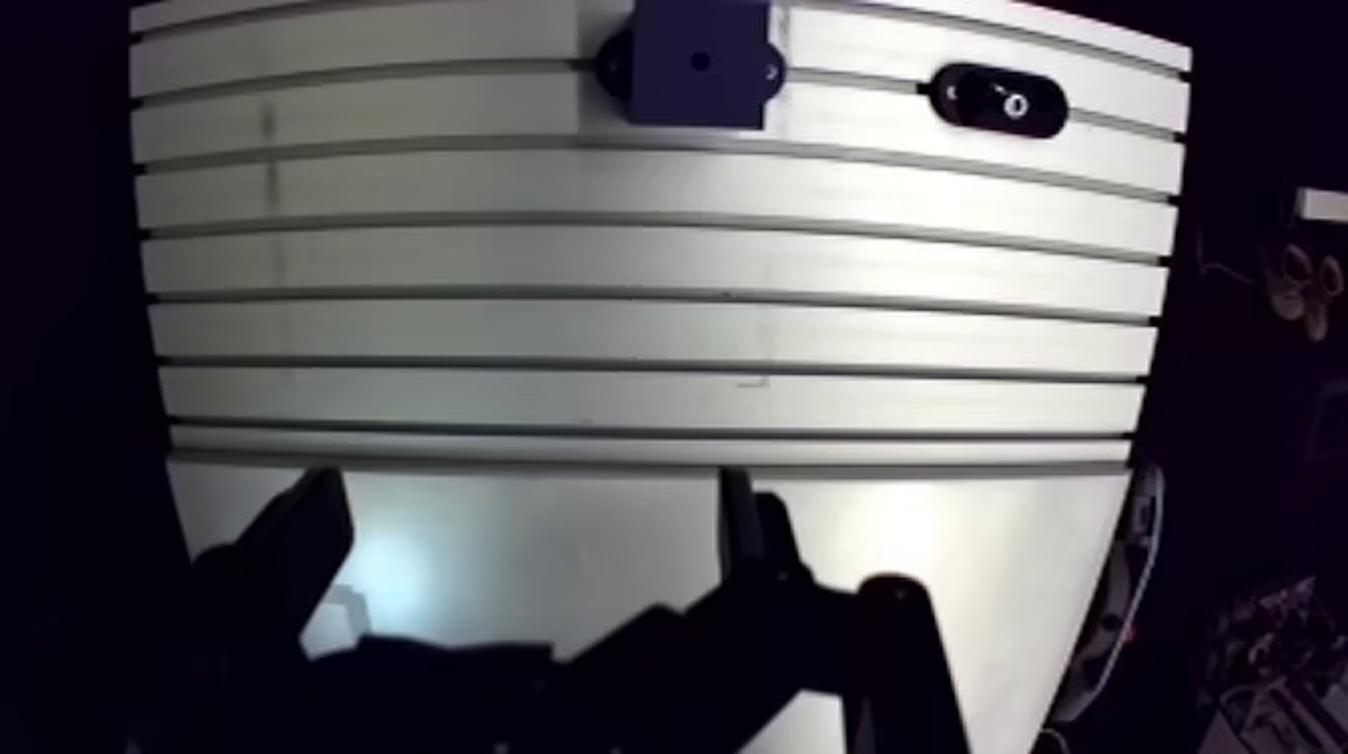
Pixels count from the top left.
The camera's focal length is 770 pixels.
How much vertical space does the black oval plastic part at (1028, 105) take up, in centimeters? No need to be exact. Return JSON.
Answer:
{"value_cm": 6}
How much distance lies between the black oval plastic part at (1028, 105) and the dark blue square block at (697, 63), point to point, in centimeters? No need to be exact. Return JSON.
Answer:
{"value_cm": 23}
